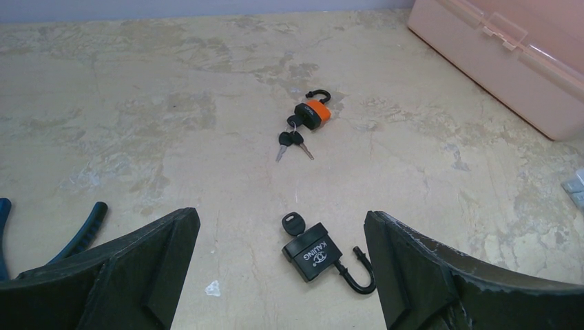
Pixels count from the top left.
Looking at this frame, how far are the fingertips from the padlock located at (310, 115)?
Estimated at 331 mm.
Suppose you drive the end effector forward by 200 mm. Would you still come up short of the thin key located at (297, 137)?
Yes.
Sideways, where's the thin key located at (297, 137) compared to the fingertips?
Approximately 9 mm to the right.
